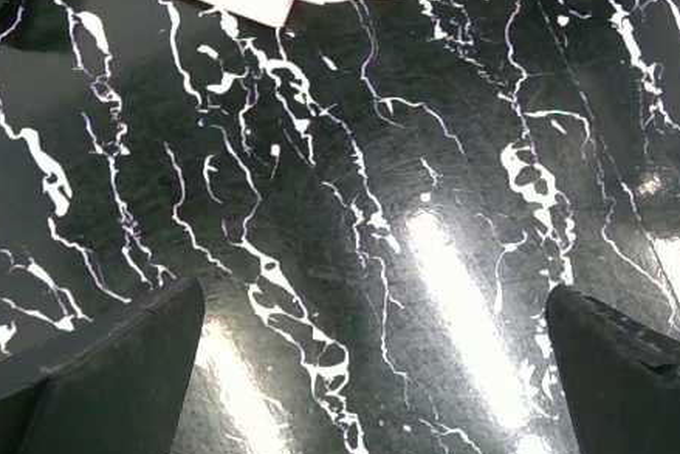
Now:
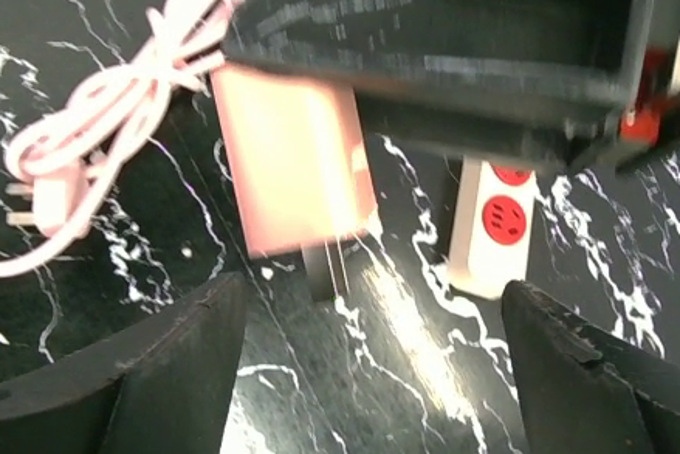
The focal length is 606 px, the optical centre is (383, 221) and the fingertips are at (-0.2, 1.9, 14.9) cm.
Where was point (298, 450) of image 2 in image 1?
[586, 193]
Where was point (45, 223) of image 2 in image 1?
out of view
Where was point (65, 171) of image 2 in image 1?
out of view
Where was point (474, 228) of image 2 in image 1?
out of view
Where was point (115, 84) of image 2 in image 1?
out of view
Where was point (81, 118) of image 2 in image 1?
out of view
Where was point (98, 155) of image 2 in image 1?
out of view
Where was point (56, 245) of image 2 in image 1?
out of view
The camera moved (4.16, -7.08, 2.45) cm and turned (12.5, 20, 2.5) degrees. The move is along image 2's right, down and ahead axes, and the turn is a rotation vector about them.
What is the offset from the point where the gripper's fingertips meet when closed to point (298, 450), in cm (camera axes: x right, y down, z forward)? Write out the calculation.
In image 1: (586, 193)
Lens distortion: small
With the camera's turn undone = (586, 193) rotated by (-12.5, -20, -2.5) degrees = (369, 322)
Parallax in y = 322 − 450 = -128 px
Pixels from centre = 322 − 221 = 101 px
Depth = (focal length × move down − pixels from centre × move ahead) ÷ parallax = (606 × (-7.08) − 101 × 2.45) ÷ (-128) = (-4290.48 − 247.45) ÷ (-128) = -4537.93 ÷ (-128) = 35.5 cm
Right of the camera = (x − centre x) × depth ÷ focal length = (298 − 383) × 35.5 ÷ 606 = -5.0 cm
Down from the camera = (y − centre y) × depth ÷ focal length = (450 − 221) × 35.5 ÷ 606 = 13.4 cm
From the fingertips = (right, down, depth) − fingertips = (-5.0, 13.4, 35.5) − (-0.2, 1.9, 14.9) = (-4.8, 11.5, 20.6) cm
Would closing now pinch that exact spot? no
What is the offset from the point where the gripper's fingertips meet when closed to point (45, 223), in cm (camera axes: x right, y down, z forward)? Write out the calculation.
In image 1: out of view, so can't triangulate
Depth ≈ 29.9 cm
Right of the camera = (x − centre x) × depth ÷ focal length = (45 − 383) × 29.9 ÷ 606 = -16.7 cm
Down from the camera = (y − centre y) × depth ÷ focal length = (223 − 221) × 29.9 ÷ 606 = 0.1 cm
From the fingertips = (right, down, depth) − fingertips = (-16.7, 0.1, 29.9) − (-0.2, 1.9, 14.9) = (-16.5, -1.8, 15.0) cm
Would closing now pinch that exact spot? no
